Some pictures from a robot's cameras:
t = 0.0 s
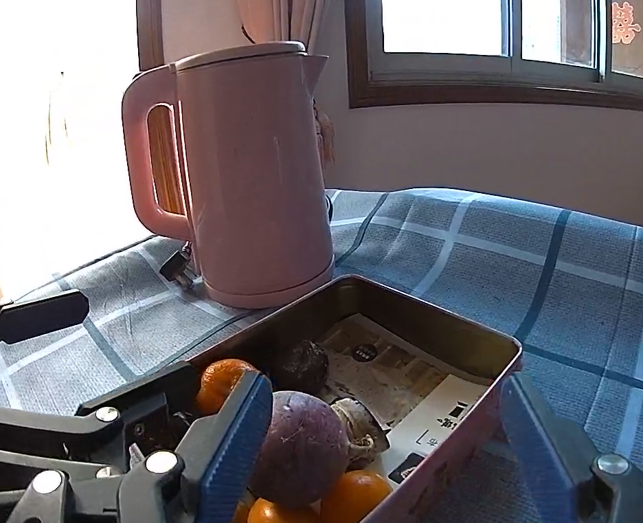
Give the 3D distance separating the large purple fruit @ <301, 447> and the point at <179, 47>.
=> ~106.0 cm
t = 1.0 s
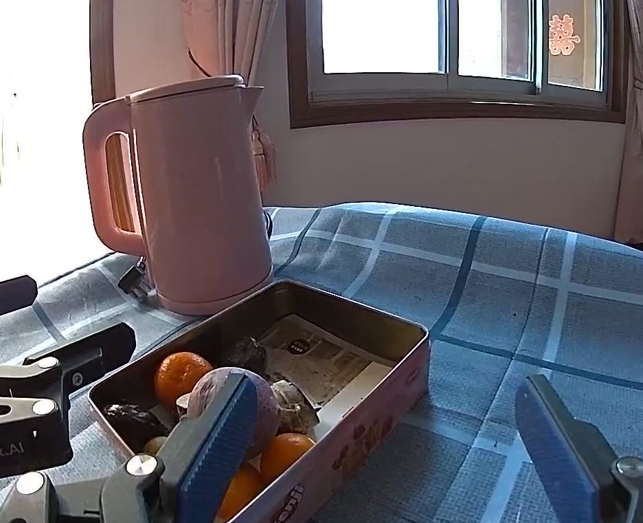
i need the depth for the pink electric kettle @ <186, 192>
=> ~39.1 cm
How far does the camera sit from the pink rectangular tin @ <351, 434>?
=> ~22.1 cm
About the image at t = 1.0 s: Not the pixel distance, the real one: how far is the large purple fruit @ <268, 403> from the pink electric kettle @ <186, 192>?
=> ~24.3 cm
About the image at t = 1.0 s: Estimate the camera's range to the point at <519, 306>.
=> ~37.1 cm
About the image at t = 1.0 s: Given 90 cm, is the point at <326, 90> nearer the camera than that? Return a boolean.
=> false
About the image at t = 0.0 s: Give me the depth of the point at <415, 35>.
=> ~116.9 cm
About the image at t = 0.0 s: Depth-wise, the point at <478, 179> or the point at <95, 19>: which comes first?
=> the point at <95, 19>
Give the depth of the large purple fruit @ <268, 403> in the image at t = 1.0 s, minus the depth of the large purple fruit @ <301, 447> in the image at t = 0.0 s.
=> 6.6 cm
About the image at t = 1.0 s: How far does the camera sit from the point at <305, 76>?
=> ~113.9 cm
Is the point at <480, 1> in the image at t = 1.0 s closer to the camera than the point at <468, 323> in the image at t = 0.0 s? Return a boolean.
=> false
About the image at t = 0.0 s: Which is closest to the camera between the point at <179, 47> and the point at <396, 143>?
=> the point at <179, 47>
